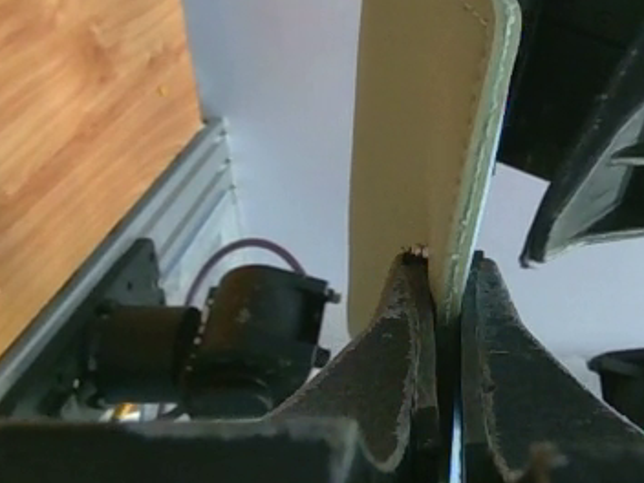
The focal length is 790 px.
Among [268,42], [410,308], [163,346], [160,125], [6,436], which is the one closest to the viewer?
[6,436]

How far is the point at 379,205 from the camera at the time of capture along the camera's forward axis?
160mm

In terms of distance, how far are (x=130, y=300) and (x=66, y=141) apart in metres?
0.126

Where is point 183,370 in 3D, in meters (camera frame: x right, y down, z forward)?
(-0.080, 0.077, 0.507)

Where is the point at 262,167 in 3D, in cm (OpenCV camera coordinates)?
(-5.6, -7.5, 80.9)

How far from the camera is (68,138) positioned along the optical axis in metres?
0.517

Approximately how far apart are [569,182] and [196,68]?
2.036ft

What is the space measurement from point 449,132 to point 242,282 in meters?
0.405

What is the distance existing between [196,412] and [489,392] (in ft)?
1.427

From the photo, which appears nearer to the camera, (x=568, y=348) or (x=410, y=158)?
(x=410, y=158)

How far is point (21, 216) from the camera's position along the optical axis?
0.471 metres

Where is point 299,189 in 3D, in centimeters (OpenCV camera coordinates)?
(-2.0, -5.4, 81.6)

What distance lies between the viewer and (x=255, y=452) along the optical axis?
0.117ft

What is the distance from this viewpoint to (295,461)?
3.5 cm

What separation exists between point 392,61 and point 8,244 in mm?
363

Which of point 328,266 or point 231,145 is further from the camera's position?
point 328,266

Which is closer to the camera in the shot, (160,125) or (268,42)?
(160,125)

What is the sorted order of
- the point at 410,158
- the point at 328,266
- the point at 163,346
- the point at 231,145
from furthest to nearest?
the point at 328,266
the point at 231,145
the point at 163,346
the point at 410,158

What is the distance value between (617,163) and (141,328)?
37.7cm

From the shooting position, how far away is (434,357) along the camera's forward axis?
0.322 feet

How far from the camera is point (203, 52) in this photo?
2.468ft

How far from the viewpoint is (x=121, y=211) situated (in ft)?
1.934

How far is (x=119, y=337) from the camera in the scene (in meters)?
0.523
